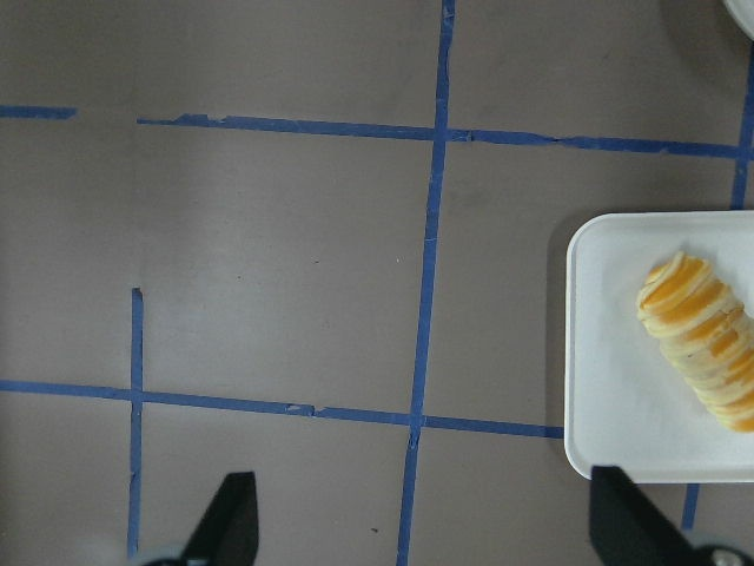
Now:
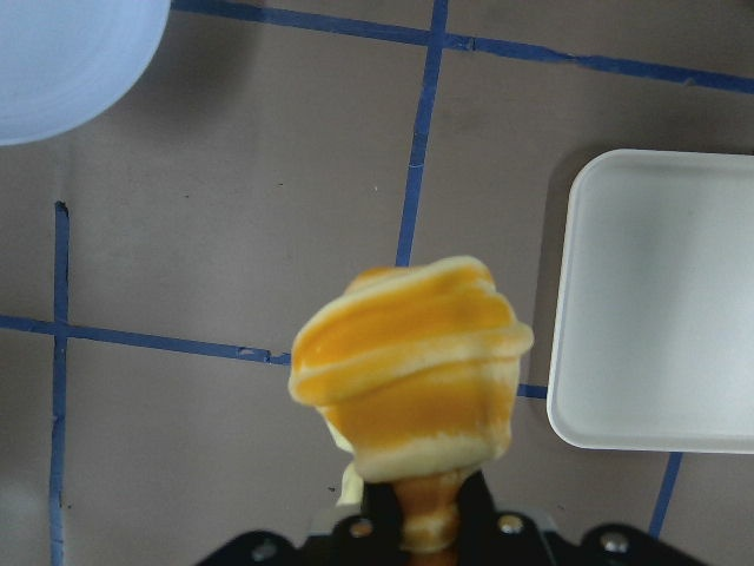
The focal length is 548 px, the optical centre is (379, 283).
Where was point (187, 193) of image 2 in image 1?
[239, 275]
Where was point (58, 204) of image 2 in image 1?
[133, 289]
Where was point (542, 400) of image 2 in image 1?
[560, 440]
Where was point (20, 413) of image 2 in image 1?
[102, 470]
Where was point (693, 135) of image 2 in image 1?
[672, 196]
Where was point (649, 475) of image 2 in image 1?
[670, 507]
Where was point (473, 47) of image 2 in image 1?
[471, 138]
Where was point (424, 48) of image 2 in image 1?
[430, 142]
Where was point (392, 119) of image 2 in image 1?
[408, 202]
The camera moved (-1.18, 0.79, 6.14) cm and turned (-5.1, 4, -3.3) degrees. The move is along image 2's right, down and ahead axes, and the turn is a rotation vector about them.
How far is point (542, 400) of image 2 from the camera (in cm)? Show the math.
Match in image 1: (560, 440)
Lens distortion: small
Corrected for the turn = (560, 440) rotated by (5.1, -4, 3.3) degrees = (508, 394)
Disparity in x = 508 - 542 = -34 px
Pixels from centre = 508 - 379 = 129 px
Depth = (focal length * move right - pixels from centre * move ahead) / disparity = (548 * (-1.18) - 129 * 6.14) / (-34) = (-646.64 - 792.06) / (-34) = -1438.7 / (-34) = 42.3 cm
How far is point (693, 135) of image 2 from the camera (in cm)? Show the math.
Match in image 1: (672, 196)
Lens distortion: small
Corrected for the turn = (672, 196) rotated by (5.1, -4, 3.3) degrees = (635, 165)
Disparity in x = 635 - 693 = -58 px
Pixels from centre = 635 - 379 = 256 px
Depth = (focal length * move right - pixels from centre * move ahead) / disparity = (548 * (-1.18) - 256 * 6.14) / (-58) = (-646.64 - 1571.84) / (-58) = -2218.48 / (-58) = 38.2 cm
